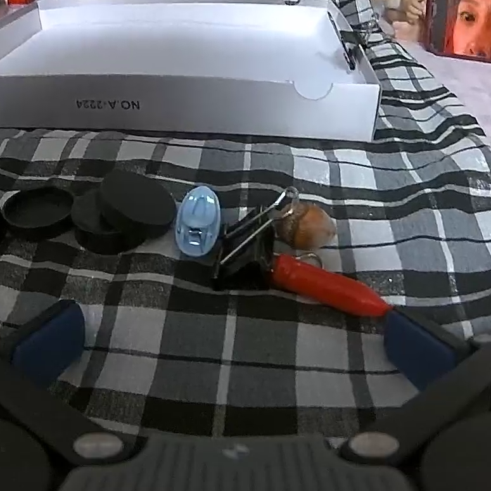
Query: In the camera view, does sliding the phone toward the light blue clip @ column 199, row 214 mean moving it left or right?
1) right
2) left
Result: 2)
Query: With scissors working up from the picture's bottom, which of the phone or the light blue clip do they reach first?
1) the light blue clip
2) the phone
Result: 1)
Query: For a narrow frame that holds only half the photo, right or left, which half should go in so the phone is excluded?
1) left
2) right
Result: 1)
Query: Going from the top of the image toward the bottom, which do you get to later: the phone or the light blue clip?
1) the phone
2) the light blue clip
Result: 2)
